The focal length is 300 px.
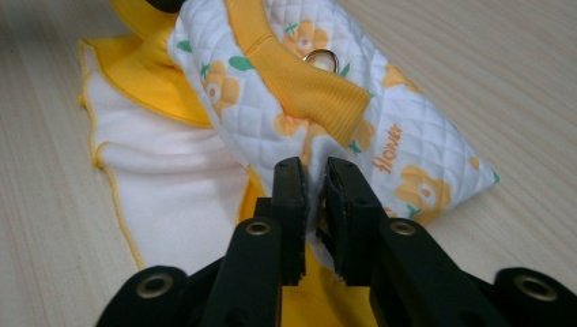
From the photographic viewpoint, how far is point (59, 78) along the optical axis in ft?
0.67

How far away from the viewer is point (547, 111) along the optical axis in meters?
0.18

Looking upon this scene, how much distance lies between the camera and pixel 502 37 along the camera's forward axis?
207 millimetres

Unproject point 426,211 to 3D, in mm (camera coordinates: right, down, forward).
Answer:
(63, 22, 135)

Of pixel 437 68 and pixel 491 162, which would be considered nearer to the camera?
pixel 491 162

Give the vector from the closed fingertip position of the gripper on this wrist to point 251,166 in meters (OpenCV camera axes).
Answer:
(-0.023, -0.005, 0.000)

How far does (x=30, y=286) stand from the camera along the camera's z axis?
0.469ft

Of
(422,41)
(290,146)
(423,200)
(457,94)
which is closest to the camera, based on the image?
(290,146)

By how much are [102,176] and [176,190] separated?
45 mm

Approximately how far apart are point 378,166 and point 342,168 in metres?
0.04

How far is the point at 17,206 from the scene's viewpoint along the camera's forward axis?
0.16m

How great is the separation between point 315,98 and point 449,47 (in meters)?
0.16

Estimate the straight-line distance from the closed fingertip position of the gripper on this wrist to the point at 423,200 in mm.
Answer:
57

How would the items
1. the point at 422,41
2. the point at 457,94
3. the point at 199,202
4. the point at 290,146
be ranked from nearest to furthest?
the point at 290,146
the point at 199,202
the point at 457,94
the point at 422,41

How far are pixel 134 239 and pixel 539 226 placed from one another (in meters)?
0.21

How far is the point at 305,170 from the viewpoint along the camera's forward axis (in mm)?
96

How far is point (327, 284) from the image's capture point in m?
0.12

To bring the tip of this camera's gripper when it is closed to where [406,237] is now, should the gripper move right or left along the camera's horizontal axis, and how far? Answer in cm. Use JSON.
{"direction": "right", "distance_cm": 1.7}

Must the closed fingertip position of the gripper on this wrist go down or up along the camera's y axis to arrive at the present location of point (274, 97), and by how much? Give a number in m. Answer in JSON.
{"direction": "up", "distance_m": 0.029}

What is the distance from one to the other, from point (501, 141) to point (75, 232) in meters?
0.24

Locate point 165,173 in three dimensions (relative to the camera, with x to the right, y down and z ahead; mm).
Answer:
(-69, 6, 167)

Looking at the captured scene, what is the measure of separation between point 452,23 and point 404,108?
0.11 metres

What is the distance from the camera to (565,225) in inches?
5.81

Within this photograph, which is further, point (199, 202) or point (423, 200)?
point (199, 202)

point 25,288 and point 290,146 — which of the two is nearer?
point 290,146

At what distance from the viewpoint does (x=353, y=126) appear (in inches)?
3.91

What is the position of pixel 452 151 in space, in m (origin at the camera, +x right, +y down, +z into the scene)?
(0.079, -0.005, 0.141)
